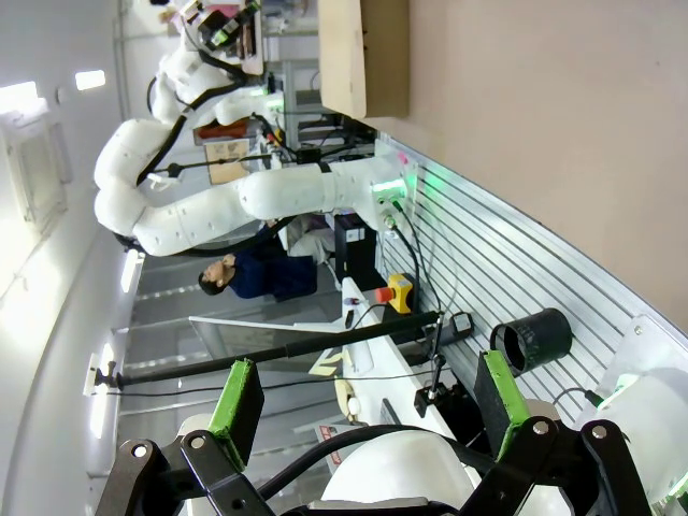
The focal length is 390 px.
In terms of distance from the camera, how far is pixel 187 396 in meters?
3.08

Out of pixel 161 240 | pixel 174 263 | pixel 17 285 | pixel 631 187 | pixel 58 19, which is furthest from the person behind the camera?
pixel 174 263

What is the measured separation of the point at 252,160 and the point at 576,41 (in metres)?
2.78

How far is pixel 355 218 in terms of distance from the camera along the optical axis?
245.7cm

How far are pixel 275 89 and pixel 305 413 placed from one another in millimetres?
2444

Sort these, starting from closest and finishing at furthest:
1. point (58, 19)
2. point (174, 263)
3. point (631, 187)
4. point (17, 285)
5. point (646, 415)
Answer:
point (631, 187) → point (646, 415) → point (17, 285) → point (58, 19) → point (174, 263)

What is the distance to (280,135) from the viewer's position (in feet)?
7.66

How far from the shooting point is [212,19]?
0.72 m

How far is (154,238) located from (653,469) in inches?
35.78

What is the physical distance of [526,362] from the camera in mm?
495

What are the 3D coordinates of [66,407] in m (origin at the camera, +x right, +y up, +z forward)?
(-1.929, -0.987, 2.110)

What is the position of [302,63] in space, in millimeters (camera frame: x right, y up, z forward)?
(-249, 1208, 2132)

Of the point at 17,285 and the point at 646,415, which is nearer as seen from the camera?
the point at 646,415

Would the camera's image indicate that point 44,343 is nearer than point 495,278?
No

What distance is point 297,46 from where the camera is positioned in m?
2.92

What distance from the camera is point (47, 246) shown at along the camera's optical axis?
2.28 meters

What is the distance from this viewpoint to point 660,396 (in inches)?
11.71

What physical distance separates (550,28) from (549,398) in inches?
20.91

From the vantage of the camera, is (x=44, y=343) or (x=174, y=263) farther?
(x=174, y=263)

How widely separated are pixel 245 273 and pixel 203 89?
207.6 cm

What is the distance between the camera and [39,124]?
2.18 m

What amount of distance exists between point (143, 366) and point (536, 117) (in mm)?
3805

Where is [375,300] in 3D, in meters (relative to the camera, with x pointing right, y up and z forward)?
(0.085, -0.094, 1.058)
